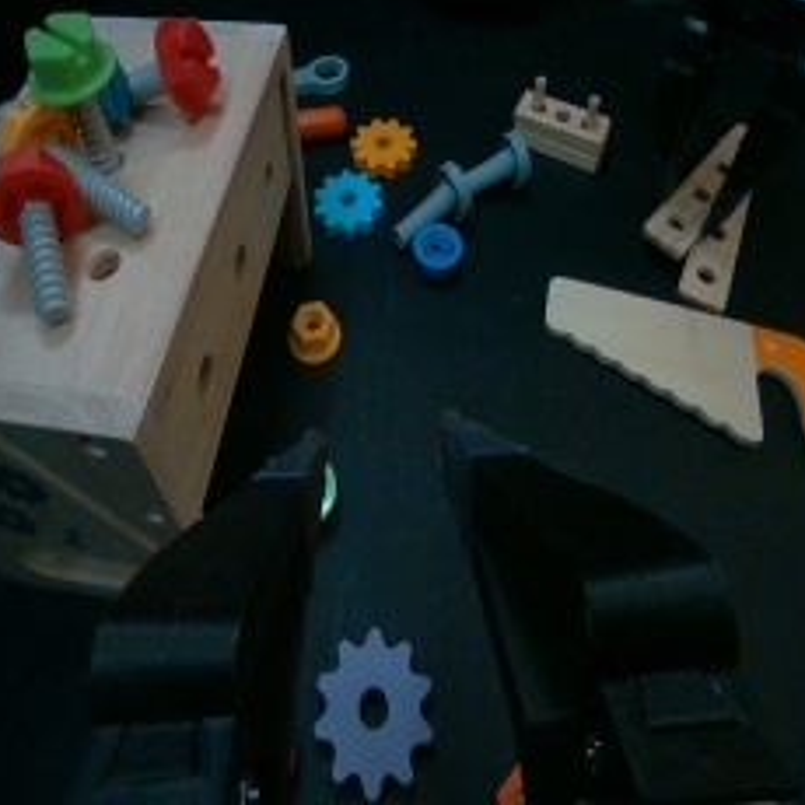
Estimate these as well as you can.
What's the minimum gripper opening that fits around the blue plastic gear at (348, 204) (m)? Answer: about 0.045 meters
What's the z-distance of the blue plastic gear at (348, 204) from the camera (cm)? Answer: about 40.7 centimeters
